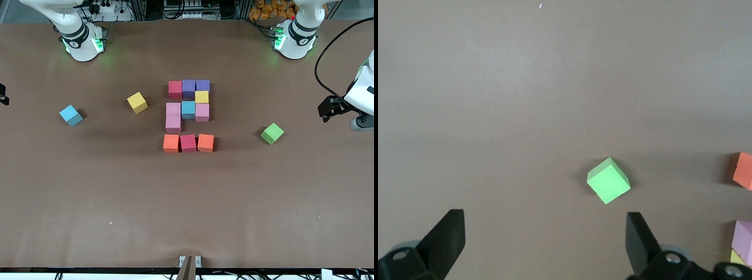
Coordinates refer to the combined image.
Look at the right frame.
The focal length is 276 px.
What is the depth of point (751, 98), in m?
0.533
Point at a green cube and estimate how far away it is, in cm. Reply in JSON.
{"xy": [607, 180], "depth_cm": 53.0}
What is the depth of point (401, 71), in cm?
62.5
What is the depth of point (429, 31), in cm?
60.3
